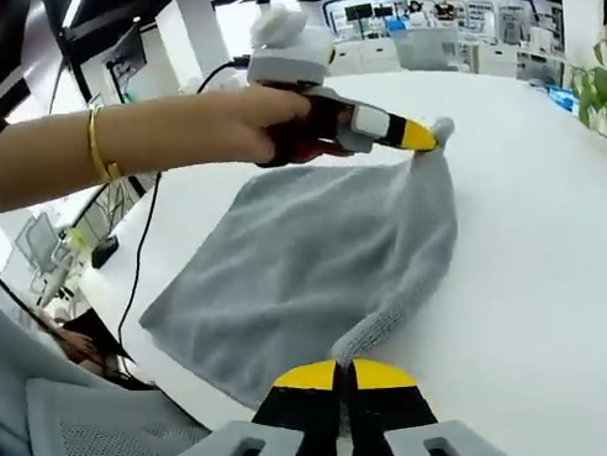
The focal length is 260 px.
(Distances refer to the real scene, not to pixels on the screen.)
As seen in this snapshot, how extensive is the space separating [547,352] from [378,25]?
6.548 m

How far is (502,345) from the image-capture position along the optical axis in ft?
0.503

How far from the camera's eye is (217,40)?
3.813 m

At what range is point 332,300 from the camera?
8.99 inches

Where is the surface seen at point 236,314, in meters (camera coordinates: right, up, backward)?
(-0.071, -0.087, -0.251)

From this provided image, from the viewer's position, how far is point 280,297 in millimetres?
254

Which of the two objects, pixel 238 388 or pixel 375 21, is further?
pixel 375 21

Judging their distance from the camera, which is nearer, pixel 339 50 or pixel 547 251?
pixel 547 251

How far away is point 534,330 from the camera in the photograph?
14.6cm

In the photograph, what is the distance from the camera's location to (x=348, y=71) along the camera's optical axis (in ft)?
8.245

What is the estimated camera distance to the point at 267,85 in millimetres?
190

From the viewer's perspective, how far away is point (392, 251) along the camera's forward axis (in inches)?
9.60

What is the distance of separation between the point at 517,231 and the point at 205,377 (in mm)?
376

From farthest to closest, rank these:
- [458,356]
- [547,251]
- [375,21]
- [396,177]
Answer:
[375,21], [396,177], [547,251], [458,356]

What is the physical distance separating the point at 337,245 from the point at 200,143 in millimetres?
175

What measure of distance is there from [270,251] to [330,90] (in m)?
0.191

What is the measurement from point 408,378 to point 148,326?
33.3 centimetres

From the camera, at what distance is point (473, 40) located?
5.672 feet

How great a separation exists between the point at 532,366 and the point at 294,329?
217 millimetres

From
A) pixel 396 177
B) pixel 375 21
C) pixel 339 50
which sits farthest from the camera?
pixel 375 21

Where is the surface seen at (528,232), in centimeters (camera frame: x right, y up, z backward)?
(25.4, -0.1, -21.5)

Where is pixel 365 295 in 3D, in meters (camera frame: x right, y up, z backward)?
(0.056, -0.061, -0.224)

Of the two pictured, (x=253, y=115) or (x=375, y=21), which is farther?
(x=375, y=21)
